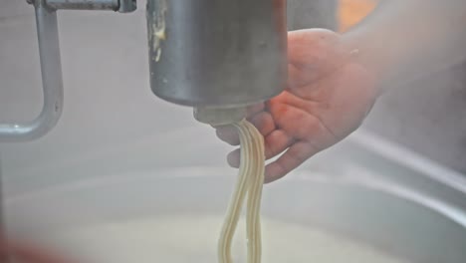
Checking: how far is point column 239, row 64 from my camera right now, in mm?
Its depth is about 822 millimeters.

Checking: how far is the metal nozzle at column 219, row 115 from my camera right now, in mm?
Its depth is about 868 millimeters.

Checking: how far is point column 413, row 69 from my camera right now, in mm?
Its depth is about 1268 millimeters.

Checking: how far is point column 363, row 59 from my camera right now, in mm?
Its depth is about 1219 millimeters.

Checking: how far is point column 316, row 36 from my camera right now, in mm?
Its depth is about 1177 millimeters.

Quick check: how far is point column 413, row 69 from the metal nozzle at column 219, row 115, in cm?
It comes to 48.9 centimeters.

